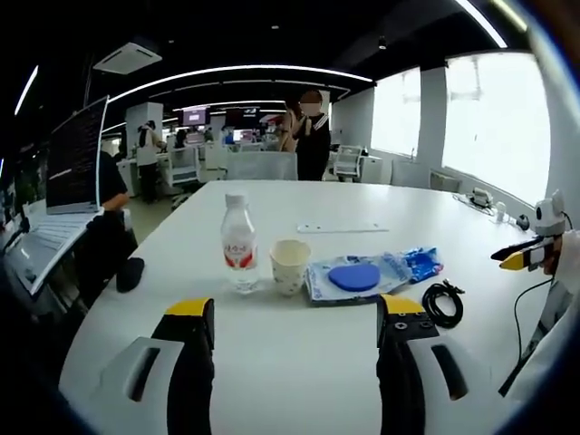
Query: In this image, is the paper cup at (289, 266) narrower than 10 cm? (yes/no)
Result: Yes
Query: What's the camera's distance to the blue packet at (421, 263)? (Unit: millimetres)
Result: The z-distance from the camera to the blue packet at (421, 263) is 384 mm.
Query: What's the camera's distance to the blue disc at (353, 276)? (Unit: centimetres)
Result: The depth of the blue disc at (353, 276) is 35.1 cm.
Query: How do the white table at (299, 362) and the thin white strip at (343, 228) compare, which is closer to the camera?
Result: Checking the white table at (299, 362) against the thin white strip at (343, 228), the one with less depth is the white table.
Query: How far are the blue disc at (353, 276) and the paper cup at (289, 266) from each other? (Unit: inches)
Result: The direct distance between the blue disc at (353, 276) and the paper cup at (289, 266) works out to 5.8 in.
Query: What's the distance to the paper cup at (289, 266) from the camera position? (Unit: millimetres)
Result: Seen from the camera, the paper cup at (289, 266) lies at a depth of 283 mm.
